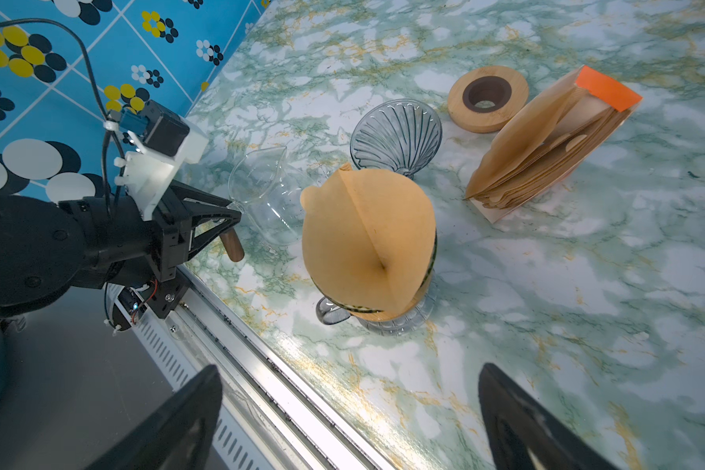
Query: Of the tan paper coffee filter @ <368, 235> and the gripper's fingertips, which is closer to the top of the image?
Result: the tan paper coffee filter @ <368, 235>
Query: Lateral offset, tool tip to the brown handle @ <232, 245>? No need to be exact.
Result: 156 millimeters to the left
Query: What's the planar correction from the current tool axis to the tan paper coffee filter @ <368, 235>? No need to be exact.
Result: 19 millimeters to the right; 21 millimeters down
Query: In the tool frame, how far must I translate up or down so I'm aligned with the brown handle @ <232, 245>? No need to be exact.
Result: 91 millimeters down
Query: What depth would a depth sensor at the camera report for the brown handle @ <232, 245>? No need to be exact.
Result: 354 millimeters
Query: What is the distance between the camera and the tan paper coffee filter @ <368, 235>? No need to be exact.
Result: 230 millimeters
